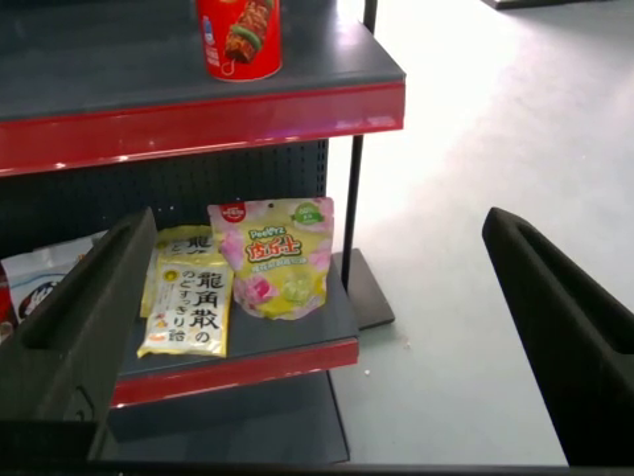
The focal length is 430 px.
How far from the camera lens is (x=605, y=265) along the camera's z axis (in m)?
1.640

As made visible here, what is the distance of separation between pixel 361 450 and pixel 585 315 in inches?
45.54

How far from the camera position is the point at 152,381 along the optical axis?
62.8 cm

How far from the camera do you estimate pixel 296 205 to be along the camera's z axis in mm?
594

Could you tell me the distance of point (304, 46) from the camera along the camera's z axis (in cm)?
41.6

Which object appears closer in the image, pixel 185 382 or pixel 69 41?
pixel 69 41

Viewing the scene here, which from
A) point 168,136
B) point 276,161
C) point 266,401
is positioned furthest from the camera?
point 266,401

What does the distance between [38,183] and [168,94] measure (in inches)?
19.46

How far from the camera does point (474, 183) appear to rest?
1922 millimetres

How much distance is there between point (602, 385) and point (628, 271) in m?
1.872

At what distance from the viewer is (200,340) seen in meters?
0.644

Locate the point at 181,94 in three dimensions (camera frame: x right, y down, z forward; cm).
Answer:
(-10.9, -11.5, 33.9)

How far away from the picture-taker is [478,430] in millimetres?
1179

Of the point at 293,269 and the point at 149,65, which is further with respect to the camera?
the point at 293,269

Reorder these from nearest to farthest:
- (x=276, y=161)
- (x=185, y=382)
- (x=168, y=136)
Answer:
(x=168, y=136), (x=185, y=382), (x=276, y=161)

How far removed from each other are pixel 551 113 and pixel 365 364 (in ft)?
6.033

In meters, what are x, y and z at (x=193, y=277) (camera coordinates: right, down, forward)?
(-0.212, 0.066, 0.726)

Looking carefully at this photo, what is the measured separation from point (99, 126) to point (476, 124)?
2199 mm

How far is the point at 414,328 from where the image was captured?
138.4 centimetres

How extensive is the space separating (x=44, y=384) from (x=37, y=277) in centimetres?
72.3

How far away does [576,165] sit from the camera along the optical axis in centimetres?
205.7

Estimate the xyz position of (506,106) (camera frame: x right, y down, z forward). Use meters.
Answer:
(1.000, -0.701, 2.381)

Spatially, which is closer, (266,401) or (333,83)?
(333,83)
